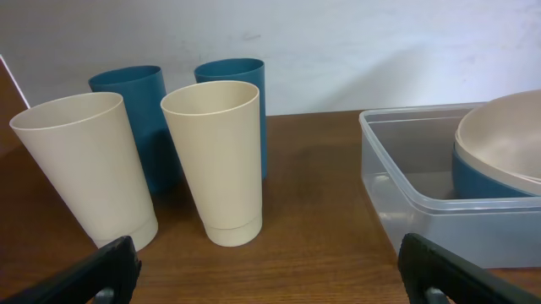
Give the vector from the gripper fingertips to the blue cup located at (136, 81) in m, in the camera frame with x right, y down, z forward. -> (-0.160, -0.118, 0.229)
